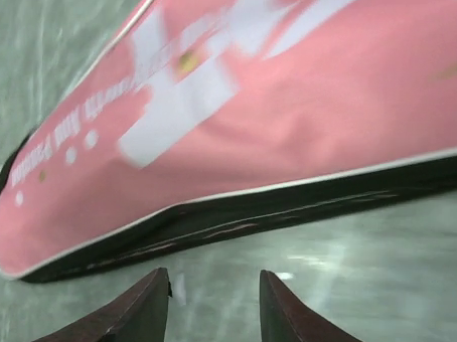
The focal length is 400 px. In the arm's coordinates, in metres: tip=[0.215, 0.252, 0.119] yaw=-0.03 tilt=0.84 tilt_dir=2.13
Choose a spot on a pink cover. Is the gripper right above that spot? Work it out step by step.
Pink cover: at (223, 94)
Spot straight below the gripper: (314, 228)
Error right in the picture ≈ -0.039 m
Error up in the picture ≈ 0.077 m
Picture right, in the arm's axes = (cos(yaw), sin(yaw)) = (cos(-0.03), sin(-0.03)) = (1.000, -0.030)
Picture up, in the arm's axes = (-sin(yaw), cos(yaw)) = (0.030, 1.000)
Move = error right × picture right + error up × picture up = -0.039 × (1.000, -0.030) + 0.077 × (0.030, 1.000) = (-0.037, 0.078) m
New position = tip + move = (0.215, 0.252) + (-0.037, 0.078) = (0.178, 0.330) m
Length of the move = √((-0.037)² + 0.078²) = 0.086 m
Lined up (within 0.02 m)? 0.086 ≥ 0.02, so no
